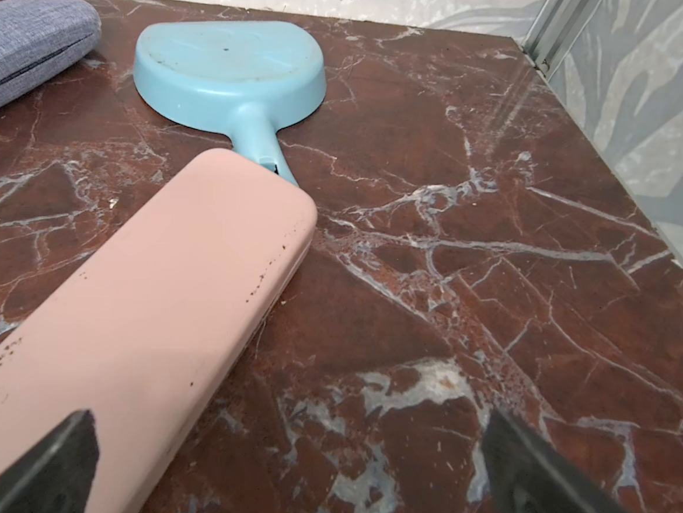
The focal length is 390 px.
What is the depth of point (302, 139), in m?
0.274
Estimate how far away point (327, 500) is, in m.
0.147
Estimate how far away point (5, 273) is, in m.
0.188
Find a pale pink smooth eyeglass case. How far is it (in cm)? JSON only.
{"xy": [131, 342], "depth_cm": 14.0}
